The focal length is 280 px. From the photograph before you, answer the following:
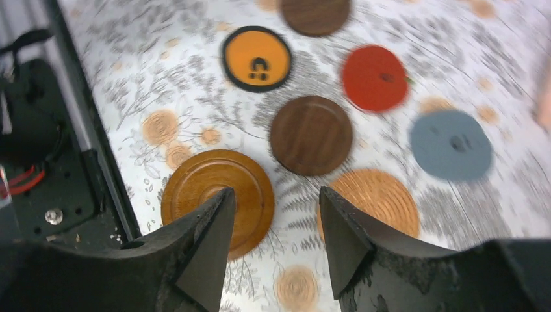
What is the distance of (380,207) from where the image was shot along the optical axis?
275 millimetres

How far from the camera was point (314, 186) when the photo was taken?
285 mm

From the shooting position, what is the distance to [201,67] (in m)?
0.32

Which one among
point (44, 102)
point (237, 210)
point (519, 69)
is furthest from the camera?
point (519, 69)

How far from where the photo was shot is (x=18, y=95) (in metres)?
0.30

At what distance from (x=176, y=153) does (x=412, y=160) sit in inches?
9.73

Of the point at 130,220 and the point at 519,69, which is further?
the point at 519,69

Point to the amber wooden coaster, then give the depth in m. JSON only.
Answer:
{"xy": [253, 201], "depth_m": 0.273}

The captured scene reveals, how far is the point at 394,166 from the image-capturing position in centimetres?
29.1

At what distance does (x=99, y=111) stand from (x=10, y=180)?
10.6cm

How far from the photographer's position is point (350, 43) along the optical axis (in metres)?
0.33

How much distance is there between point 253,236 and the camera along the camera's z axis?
262mm

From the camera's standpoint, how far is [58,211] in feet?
0.89

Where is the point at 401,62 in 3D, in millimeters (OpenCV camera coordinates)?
(143, -112, 324)

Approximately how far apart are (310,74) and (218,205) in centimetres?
24.4

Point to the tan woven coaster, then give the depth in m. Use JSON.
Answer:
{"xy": [377, 198], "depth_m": 0.277}

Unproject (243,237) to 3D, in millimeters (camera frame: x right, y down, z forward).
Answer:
(-33, 73, 263)

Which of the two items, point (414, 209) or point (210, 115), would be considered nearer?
point (414, 209)

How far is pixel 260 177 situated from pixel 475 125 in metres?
0.24
